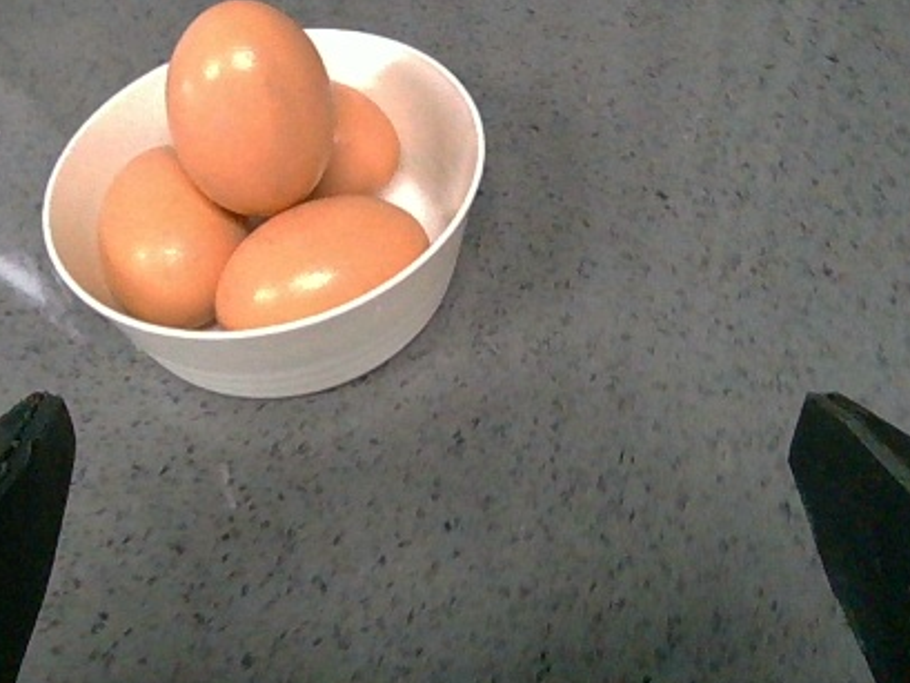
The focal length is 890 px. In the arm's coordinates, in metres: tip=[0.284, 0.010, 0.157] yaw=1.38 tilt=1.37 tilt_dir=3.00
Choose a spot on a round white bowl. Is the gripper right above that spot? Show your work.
Round white bowl: at (277, 332)
Spot straight below the gripper: below the picture
Error right in the picture: about -0.035 m
Error up in the picture: about 0.068 m
Picture right, in the arm's axes = (cos(yaw), sin(yaw)) = (cos(1.38), sin(1.38)) = (0.190, 0.982)
Picture up, in the arm's axes = (-sin(yaw), cos(yaw)) = (-0.982, 0.190)
Move = error right * picture right + error up * picture up = -0.035 * (0.190, 0.982) + 0.068 * (-0.982, 0.190) = (-0.073, -0.021) m
Goal = tip + move = (0.284, 0.010) + (-0.073, -0.021) = (0.211, -0.011) m
Length of the move = sqrt((-0.073)^2 + (-0.021)^2) = 0.076 m
Lined up (within 0.02 m)? 0.076 >= 0.02, so no
